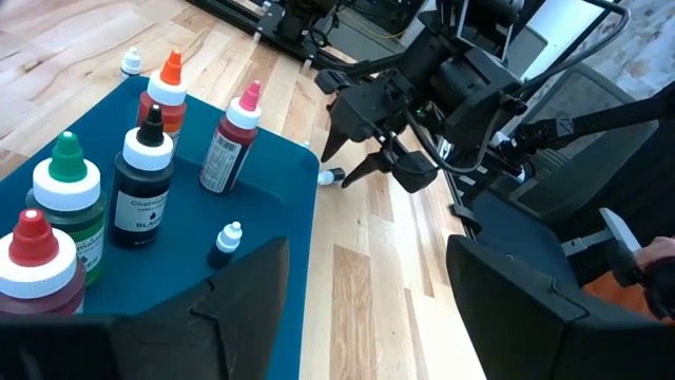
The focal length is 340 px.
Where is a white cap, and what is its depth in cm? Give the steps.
Location: (228, 239)
Endpoints: (218, 249), (241, 227)
Size in the image = sqrt((241 - 218)^2 + (249 - 227)^2) = 32 px
Actual size: about 2.5 cm
Distance from the camera = focal length * actual size / size in the image = 340 * 2.5 / 32 = 26.6 cm
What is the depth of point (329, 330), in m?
0.30
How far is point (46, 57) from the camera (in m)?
0.35
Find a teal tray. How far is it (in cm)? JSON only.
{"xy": [146, 274], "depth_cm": 25.5}
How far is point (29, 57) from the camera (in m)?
0.34
